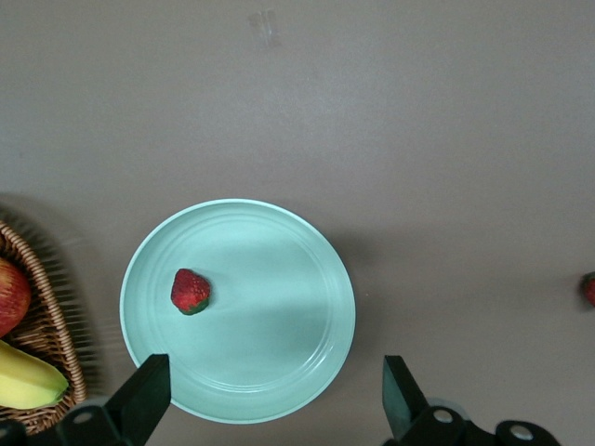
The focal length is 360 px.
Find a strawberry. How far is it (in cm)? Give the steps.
Pixel: (191, 290)
Opposite edges: (187, 314), (194, 272)
Size in the image = sqrt((194 - 187)**2 + (314 - 272)**2) = 43 px
Physical size ~ 3.5 cm
Depth = focal length * physical size / size in the image = 360 * 3.5 / 43 = 29.3 cm
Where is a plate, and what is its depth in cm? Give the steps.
Pixel: (267, 346)
Opposite edges: (159, 226), (319, 394)
Size in the image = sqrt((319 - 159)**2 + (394 - 226)**2) = 232 px
Physical size ~ 19.6 cm
Depth = focal length * physical size / size in the image = 360 * 19.6 / 232 = 30.4 cm
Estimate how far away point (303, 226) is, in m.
0.294
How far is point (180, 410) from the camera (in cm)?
34.2
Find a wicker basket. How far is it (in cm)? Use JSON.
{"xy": [42, 334], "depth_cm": 32.5}
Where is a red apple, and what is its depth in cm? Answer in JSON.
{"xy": [15, 290], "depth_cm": 28.2}
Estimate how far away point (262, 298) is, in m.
0.322
